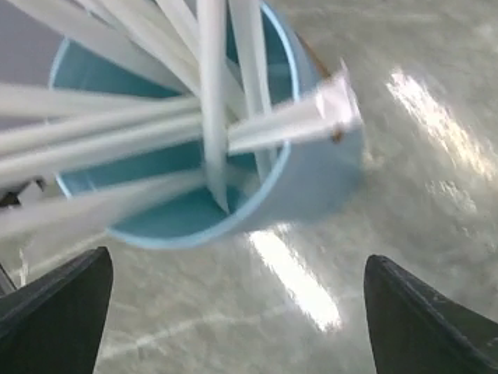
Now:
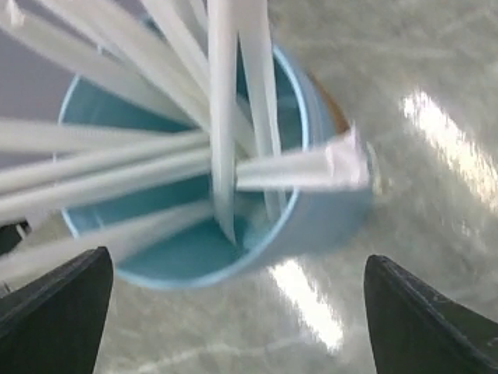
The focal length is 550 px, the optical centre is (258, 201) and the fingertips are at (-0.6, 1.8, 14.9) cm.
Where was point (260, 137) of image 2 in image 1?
[251, 100]
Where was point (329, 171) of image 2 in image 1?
[320, 117]
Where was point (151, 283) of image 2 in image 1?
[142, 241]
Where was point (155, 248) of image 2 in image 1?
[148, 213]
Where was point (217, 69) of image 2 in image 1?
[206, 28]
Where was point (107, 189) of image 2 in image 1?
[99, 154]
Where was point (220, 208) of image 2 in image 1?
[212, 176]
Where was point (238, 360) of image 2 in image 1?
[234, 329]
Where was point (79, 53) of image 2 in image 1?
[67, 15]
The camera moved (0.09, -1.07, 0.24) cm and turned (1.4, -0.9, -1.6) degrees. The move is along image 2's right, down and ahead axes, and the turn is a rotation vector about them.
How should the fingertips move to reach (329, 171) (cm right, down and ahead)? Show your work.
Same point in image 1: (320, 117)
Lens distortion: small
Without the rotation = (320, 117) rotated by (-1.4, 0.9, 1.6) degrees = (331, 132)
Parallax in y = 132 − 171 = -39 px
Pixels from centre = 132 − 201 = -69 px
Depth = (focal length × move down − pixels from centre × move ahead) / parallax = (550 × (-1.07) − (-69) × 0.24) / (-39) = (-588.5 − (-16.56)) / (-39) = -571.94 / (-39) = 14.7 cm
Right of the camera = (x − centre x) × depth / focal length = (329 − 258) × 14.7 / 550 = 1.9 cm
Down from the camera = (y − centre y) × depth / focal length = (171 − 201) × 14.7 / 550 = -0.8 cm
Offset = (right, down, depth) − fingertips = (1.9, -0.8, 14.7) − (-0.6, 1.8, 14.9) = (2.5, -2.6, -0.2) cm
Between the fingers? no
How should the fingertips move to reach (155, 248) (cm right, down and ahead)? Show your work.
Same point in image 1: (148, 213)
Lens distortion: small
Without the rotation = (148, 213) rotated by (-1.4, 0.9, 1.6) degrees = (156, 223)
Parallax in y = 223 − 248 = -25 px
Pixels from centre = 223 − 201 = 22 px
Depth = (focal length × move down − pixels from centre × move ahead) / parallax = (550 × (-1.07) − 22 × 0.24) / (-25) = (-588.5 − 5.28) / (-25) = -593.78 / (-25) = 23.8 cm
Right of the camera = (x − centre x) × depth / focal length = (155 − 258) × 23.8 / 550 = -4.5 cm
Down from the camera = (y − centre y) × depth / focal length = (248 − 201) × 23.8 / 550 = 2.0 cm
Offset = (right, down, depth) − fingertips = (-4.5, 2.0, 23.8) − (-0.6, 1.8, 14.9) = (-3.9, 0.2, 8.9) cm
Between the fingers? no
